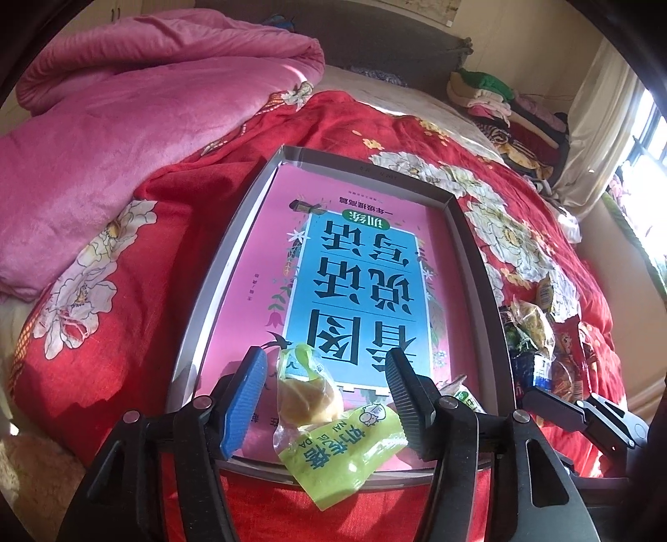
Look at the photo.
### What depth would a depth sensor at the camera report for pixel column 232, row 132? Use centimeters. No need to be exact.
31

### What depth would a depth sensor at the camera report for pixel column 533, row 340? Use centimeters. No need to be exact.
19

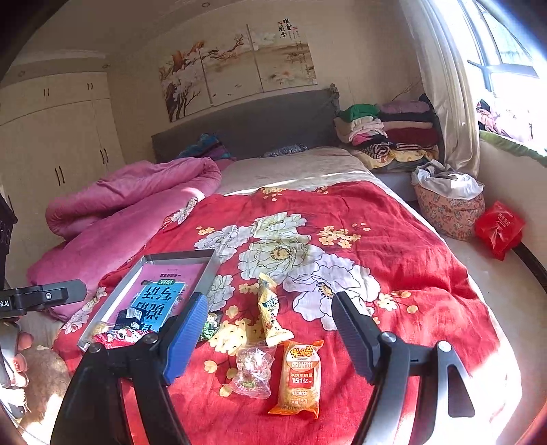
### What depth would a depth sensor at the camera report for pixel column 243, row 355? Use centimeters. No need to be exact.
21

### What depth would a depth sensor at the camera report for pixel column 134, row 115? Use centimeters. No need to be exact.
205

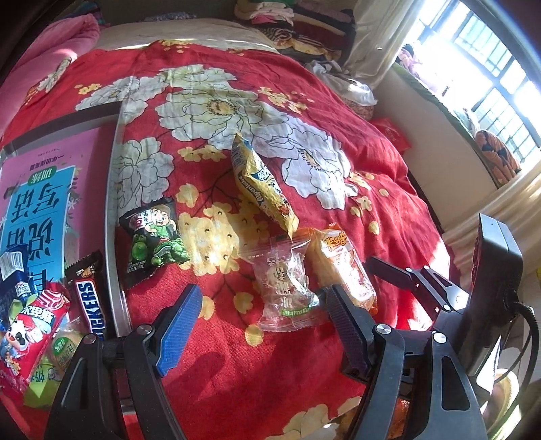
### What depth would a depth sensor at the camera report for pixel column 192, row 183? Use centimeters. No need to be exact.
18

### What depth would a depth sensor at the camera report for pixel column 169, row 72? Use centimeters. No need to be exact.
27

